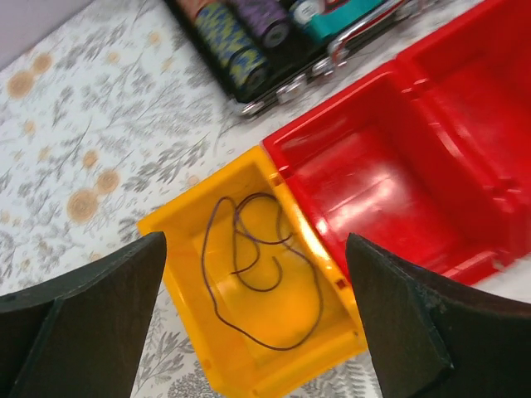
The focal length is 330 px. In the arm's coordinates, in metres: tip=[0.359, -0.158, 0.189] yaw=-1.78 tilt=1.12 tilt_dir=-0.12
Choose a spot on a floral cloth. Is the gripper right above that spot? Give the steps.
Floral cloth: at (117, 120)
Spot straight below the gripper: (291, 261)
Error right in the picture ≈ -0.202 m
Error up in the picture ≈ 0.165 m
Picture right, in the arm's axes = (cos(yaw), sin(yaw)) = (cos(-1.78), sin(-1.78)) = (-0.208, -0.978)
Picture up, in the arm's axes = (-sin(yaw), cos(yaw)) = (0.978, -0.208)
Move = error right · picture right + error up · picture up = -0.202 · (-0.208, -0.978) + 0.165 · (0.978, -0.208) = (0.203, 0.163) m
Target = tip + move = (0.359, -0.158) + (0.203, 0.163) = (0.562, 0.005) m
Distance to move = √(0.203² + 0.163²) = 0.260 m
Lined up (within 0.02 m)? 0.260 ≥ 0.02, so no
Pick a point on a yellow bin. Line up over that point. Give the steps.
Yellow bin: at (241, 368)
Spot straight below the gripper: (291, 261)
Error right in the picture ≈ -0.040 m
Error up in the picture ≈ -0.088 m
Picture right, in the arm's axes = (cos(yaw), sin(yaw)) = (cos(-1.78), sin(-1.78)) = (-0.208, -0.978)
Picture up, in the arm's axes = (-sin(yaw), cos(yaw)) = (0.978, -0.208)
Move = error right · picture right + error up · picture up = -0.040 · (-0.208, -0.978) + (-0.088) · (0.978, -0.208) = (-0.078, 0.057) m
Target = tip + move = (0.359, -0.158) + (-0.078, 0.057) = (0.281, -0.101) m
Distance to move = √((-0.078)² + 0.057²) = 0.097 m
Lined up before moving (within 0.02 m)? 0.097 ≥ 0.02, so no
